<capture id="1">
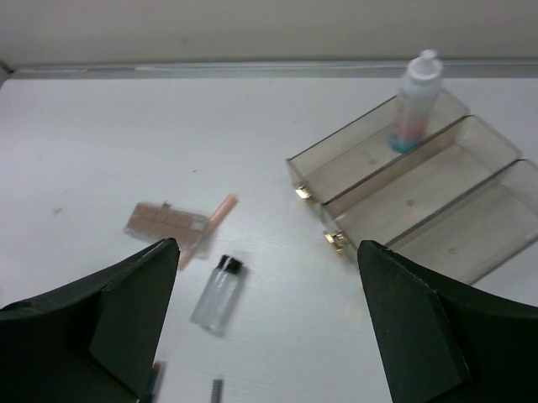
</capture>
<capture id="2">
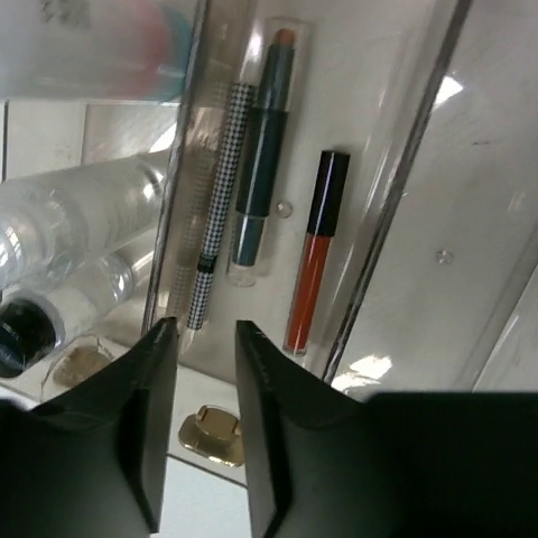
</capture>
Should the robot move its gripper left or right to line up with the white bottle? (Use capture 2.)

left

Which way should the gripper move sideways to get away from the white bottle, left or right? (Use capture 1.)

left

